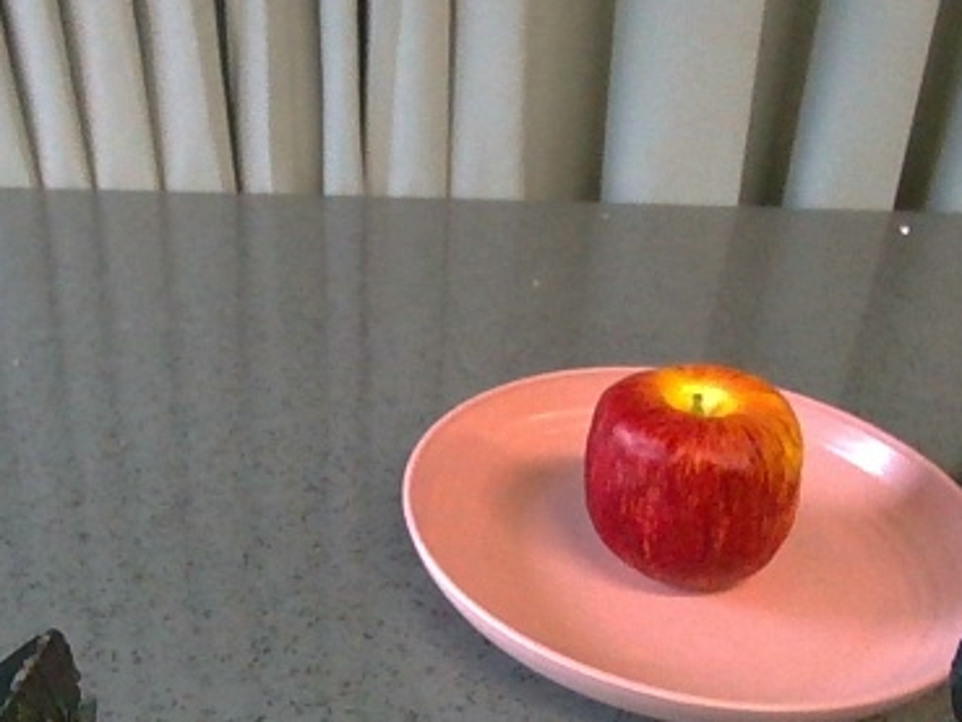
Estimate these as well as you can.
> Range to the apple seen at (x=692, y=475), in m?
0.310
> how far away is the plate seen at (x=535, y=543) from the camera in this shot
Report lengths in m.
0.368
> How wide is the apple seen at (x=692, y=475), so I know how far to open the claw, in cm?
6.6
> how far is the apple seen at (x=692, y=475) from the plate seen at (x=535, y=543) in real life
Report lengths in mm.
75
